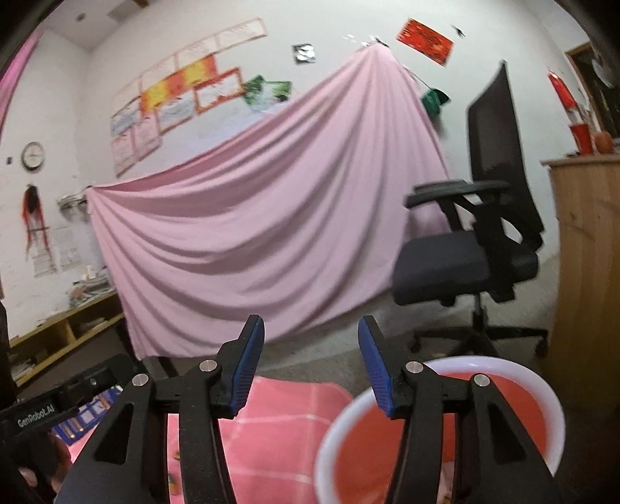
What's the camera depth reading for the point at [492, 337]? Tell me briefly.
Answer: The depth of the point at [492, 337] is 61.9 cm.
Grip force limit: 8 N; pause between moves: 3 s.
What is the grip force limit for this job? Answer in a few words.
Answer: 8 N
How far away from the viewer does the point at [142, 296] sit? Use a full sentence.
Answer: As far as I can tell, the point at [142, 296] is 102.4 cm from the camera.
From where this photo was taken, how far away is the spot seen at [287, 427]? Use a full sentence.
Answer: Seen from the camera, the spot seen at [287, 427] lies at a depth of 24.4 cm.
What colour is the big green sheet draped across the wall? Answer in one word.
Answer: Pink
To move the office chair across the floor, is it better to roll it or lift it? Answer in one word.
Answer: Roll
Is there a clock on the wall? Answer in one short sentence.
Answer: Yes, a round clock hangs on the wall at the left.
